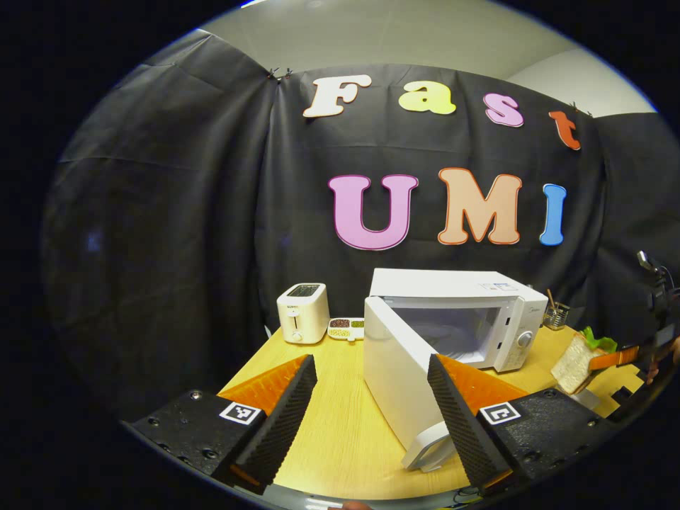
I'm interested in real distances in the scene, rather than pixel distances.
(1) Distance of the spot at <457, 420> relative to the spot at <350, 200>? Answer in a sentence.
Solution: The segment joining the spot at <350, 200> and the spot at <457, 420> has a length of 76.5 cm.
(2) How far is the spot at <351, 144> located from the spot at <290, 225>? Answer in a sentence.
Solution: Measured in 3D, the distance from the spot at <351, 144> to the spot at <290, 225> is 40.8 cm.
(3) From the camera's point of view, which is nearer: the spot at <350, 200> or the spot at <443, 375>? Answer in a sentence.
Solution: Between the spot at <350, 200> and the spot at <443, 375>, the one that comes first in depth is the spot at <443, 375>.
